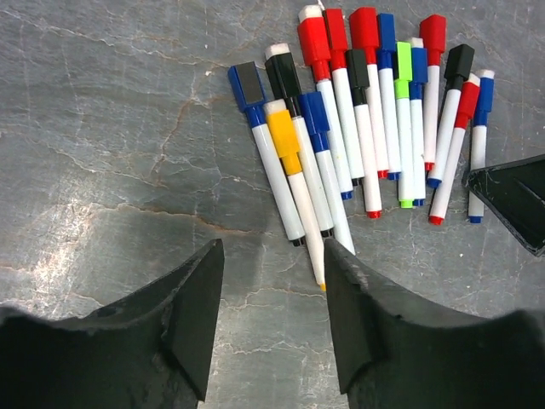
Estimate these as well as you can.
The left/right gap between the gripper fingers and the blue pen cap @ (311, 101) measures 2.2 centimeters to the right.
The distance separating the red pen cap @ (312, 33) from the fingertips is 12.5 centimeters.
Along the gripper's pointing direction, the blue pen cap @ (311, 101) lies ahead of the fingertips by 8.4 centimeters.
